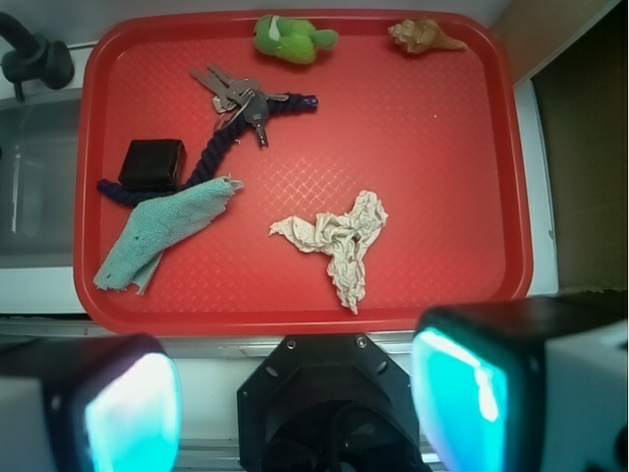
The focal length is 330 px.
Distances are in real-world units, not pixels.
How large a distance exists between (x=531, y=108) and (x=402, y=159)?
0.511 feet

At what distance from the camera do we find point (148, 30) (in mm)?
317

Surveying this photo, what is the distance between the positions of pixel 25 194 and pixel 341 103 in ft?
1.08

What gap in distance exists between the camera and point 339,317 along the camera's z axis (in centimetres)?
28.1

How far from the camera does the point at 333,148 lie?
12.04 inches

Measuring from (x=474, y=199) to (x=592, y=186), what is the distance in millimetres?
106

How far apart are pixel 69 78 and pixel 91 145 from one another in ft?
0.30

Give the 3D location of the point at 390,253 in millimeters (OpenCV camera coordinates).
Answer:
(84, 12, 296)

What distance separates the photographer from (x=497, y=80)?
30.6 centimetres

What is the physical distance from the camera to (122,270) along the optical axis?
27.7 centimetres

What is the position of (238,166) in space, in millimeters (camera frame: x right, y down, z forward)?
(-57, -69, 304)

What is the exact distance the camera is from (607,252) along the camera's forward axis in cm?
25.8

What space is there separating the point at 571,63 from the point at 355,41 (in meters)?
0.21

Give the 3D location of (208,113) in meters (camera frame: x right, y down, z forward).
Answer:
(-0.087, -0.124, 0.312)

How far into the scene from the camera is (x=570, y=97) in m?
0.28

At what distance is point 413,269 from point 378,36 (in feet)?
0.77

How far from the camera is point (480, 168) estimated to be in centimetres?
30.5

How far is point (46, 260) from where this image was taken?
30.1cm
